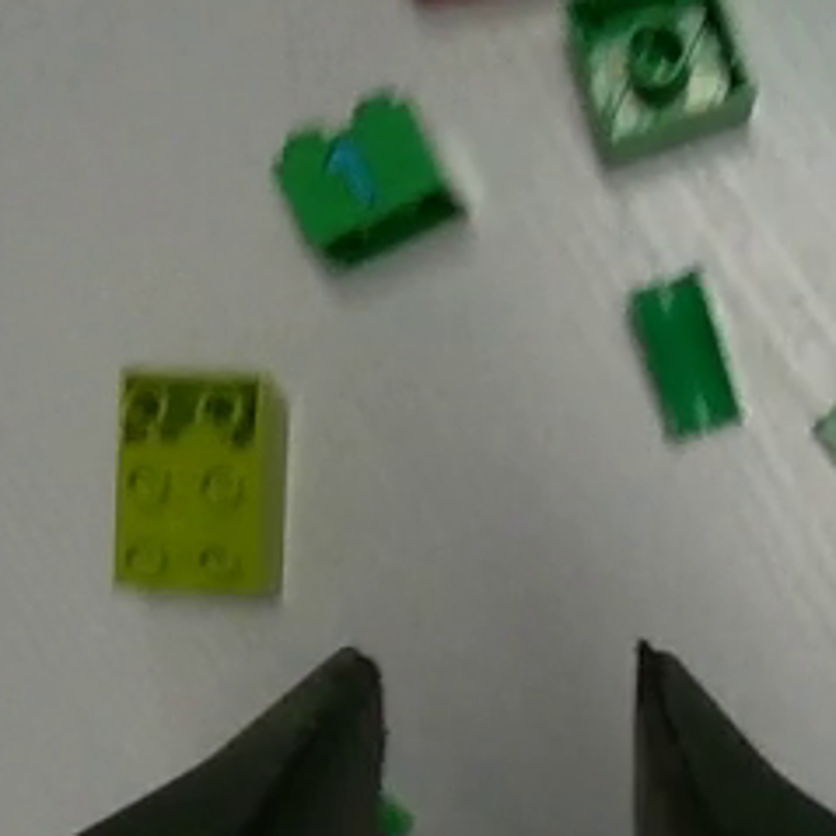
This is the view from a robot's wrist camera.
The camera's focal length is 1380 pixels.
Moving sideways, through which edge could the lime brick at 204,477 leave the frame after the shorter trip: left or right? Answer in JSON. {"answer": "left"}
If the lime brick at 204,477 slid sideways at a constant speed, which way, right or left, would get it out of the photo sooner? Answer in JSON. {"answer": "left"}
